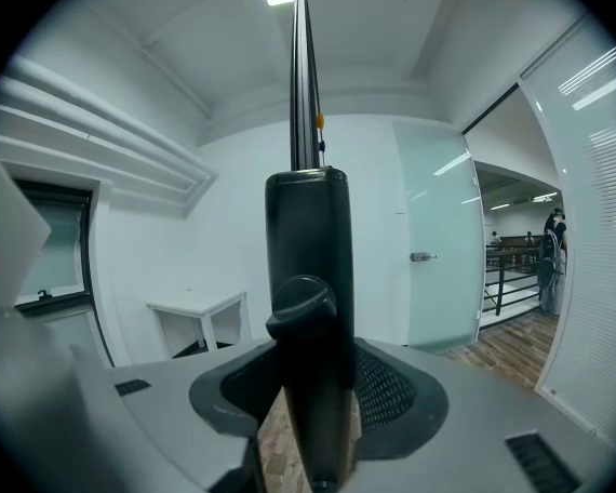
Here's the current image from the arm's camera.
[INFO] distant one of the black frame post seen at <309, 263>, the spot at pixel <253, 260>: The spot at pixel <253, 260>.
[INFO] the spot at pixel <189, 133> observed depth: 1.63 meters.
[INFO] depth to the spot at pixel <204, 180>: 1.71 meters.
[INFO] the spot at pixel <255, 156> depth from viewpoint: 1.61 meters.
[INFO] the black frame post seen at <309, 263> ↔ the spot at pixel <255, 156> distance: 1.90 meters.
